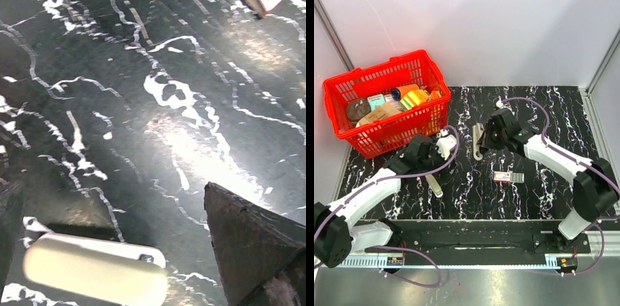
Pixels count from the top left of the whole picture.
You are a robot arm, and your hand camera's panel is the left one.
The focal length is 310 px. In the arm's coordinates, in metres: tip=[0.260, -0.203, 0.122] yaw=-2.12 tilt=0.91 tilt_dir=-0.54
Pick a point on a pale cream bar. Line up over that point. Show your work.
Pale cream bar: at (96, 270)
Going straight down, the gripper lands at: (115, 178)
Gap right in the image ≈ -0.012 m
Gap up in the image ≈ -0.061 m
Image right, in the arm's axes = (cos(yaw), sin(yaw)) = (cos(-2.12), sin(-2.12)) = (-0.522, -0.853)
Image up, in the arm's axes = (-sin(yaw), cos(yaw)) = (0.853, -0.522)
Move = gap right * image right + gap up * image up = -0.012 * (-0.522, -0.853) + (-0.061) * (0.853, -0.522) = (-0.046, 0.042) m
New position = tip + move = (0.260, -0.203) + (-0.046, 0.042) = (0.214, -0.161) m
Length of the move = sqrt((-0.046)^2 + 0.042^2) = 0.062 m
Lined up before the move (within 0.02 m)? 0.062 >= 0.02, so no
